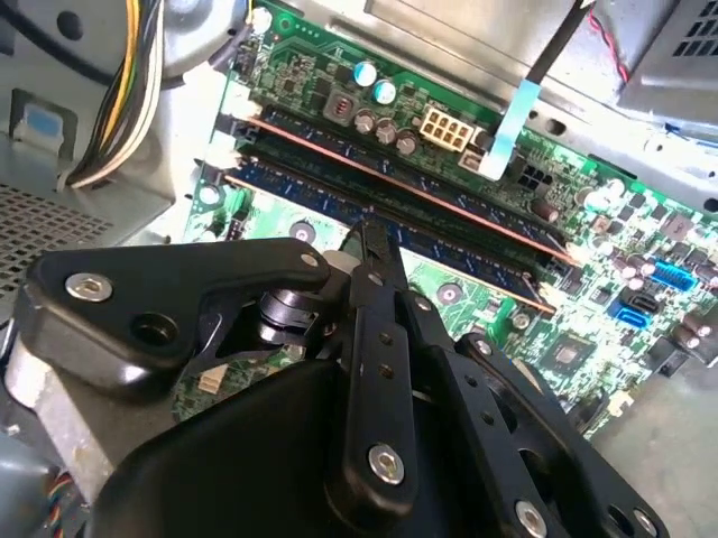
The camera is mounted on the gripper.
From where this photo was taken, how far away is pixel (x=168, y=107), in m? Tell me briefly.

The camera is separated from pixel (x=168, y=107) by 0.185m.

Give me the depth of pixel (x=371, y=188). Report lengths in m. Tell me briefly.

The z-distance from the camera to pixel (x=371, y=188) is 0.187m.

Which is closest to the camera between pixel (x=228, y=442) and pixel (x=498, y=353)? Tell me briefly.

Comparing how far pixel (x=228, y=442) and pixel (x=498, y=353) are from the camera, the nearer is pixel (x=228, y=442).

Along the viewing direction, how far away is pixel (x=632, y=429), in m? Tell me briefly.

Looking through the camera, pixel (x=632, y=429) is about 0.232m away.

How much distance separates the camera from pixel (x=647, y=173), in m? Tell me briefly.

Seen from the camera, pixel (x=647, y=173) lies at a depth of 0.196m.

